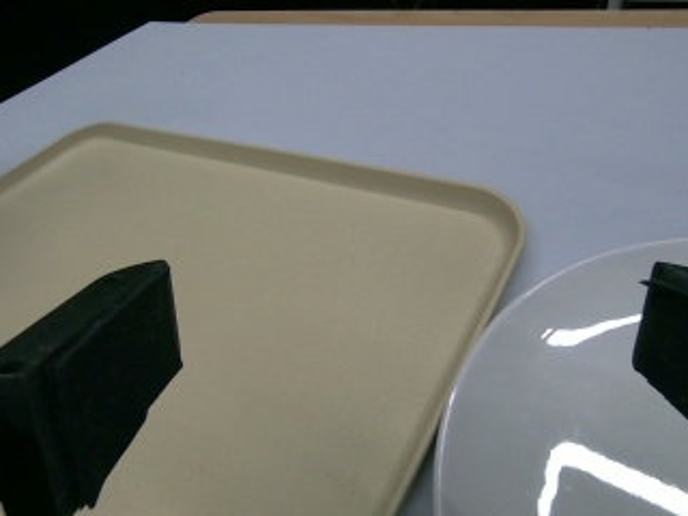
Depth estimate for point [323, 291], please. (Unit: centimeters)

about 22.4 cm

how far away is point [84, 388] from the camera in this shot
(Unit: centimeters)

about 6.4 cm

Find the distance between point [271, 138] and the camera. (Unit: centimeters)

about 34.6 cm

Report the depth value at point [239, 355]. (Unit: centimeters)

about 20.8 cm

